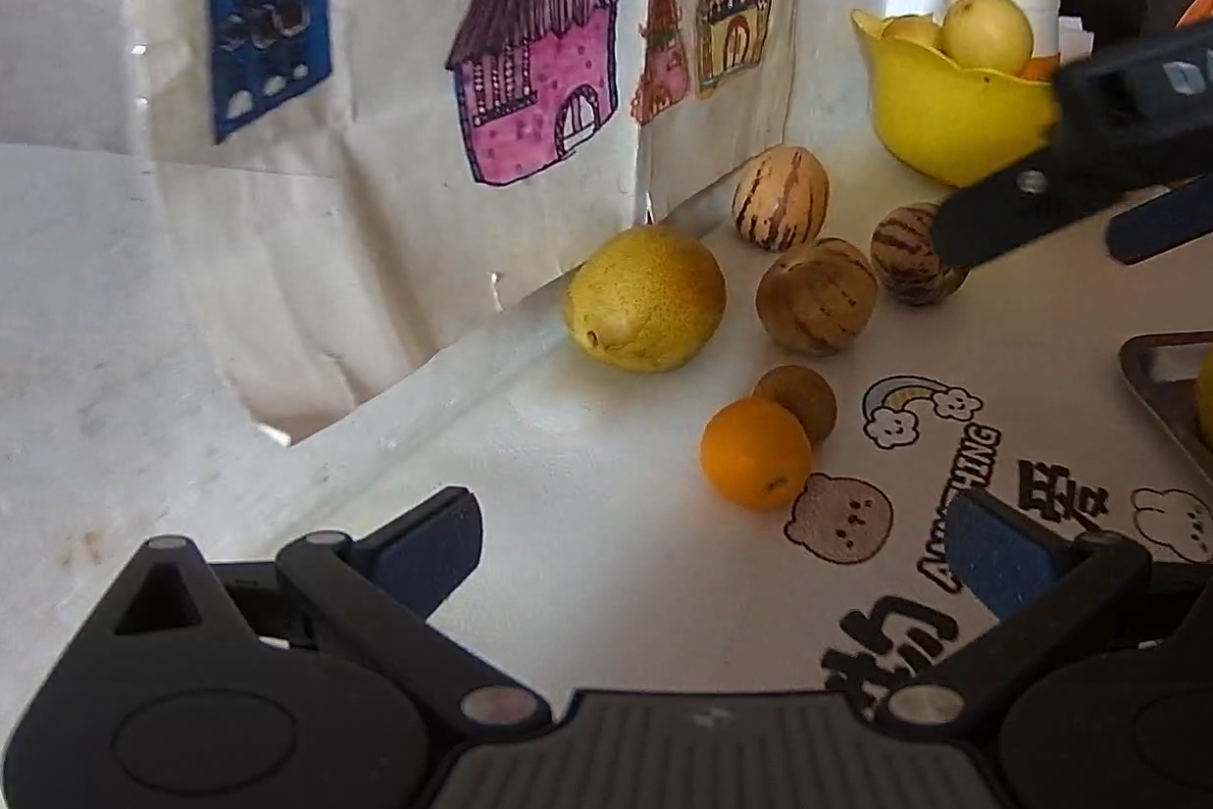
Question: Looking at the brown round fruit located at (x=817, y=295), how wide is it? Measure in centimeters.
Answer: approx. 4.8 centimeters

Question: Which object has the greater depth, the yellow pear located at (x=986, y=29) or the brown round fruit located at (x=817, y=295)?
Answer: the yellow pear

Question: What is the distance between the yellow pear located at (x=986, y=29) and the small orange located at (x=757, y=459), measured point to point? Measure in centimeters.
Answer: approx. 30.0 centimeters

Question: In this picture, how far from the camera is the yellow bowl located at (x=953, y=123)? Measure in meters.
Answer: approx. 0.427 meters

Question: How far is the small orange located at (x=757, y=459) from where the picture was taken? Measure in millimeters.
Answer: approx. 208 millimeters

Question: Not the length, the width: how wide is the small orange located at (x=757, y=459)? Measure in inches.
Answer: approx. 1.3 inches

